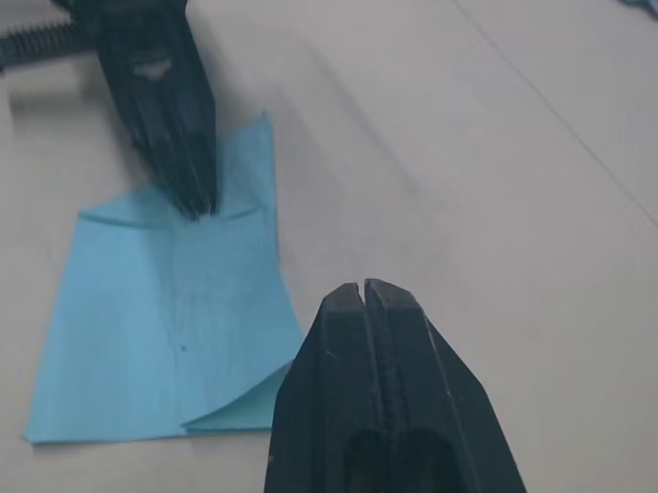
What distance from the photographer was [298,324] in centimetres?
15.3

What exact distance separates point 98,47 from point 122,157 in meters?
0.043

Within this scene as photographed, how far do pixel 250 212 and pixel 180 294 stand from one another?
43mm

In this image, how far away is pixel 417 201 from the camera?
7.96 inches

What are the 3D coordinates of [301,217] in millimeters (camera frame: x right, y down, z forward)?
(-11, -12, 181)

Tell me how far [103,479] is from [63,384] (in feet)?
0.100

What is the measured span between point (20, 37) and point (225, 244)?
0.367 feet

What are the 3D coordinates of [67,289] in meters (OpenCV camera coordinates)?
(-0.088, 0.014, 0.144)

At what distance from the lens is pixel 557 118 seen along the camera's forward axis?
0.278 m

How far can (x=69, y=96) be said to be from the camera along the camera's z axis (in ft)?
0.592

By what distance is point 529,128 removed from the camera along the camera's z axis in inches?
10.35

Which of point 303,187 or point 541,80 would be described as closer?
point 303,187

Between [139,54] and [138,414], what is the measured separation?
13.1 centimetres

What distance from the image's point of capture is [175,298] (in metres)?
0.153

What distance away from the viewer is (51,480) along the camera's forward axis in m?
0.115

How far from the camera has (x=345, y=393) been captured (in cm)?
6.3

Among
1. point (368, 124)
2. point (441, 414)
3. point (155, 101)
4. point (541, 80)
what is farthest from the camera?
point (541, 80)

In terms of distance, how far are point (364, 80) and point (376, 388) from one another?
213 millimetres

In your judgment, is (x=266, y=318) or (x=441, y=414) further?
(x=266, y=318)

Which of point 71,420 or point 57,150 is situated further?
point 57,150

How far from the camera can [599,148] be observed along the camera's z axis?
27.2cm

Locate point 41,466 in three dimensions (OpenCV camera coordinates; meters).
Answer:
(-0.078, 0.060, 0.116)

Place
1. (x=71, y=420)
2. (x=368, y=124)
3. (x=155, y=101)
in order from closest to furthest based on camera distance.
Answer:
(x=71, y=420) → (x=155, y=101) → (x=368, y=124)
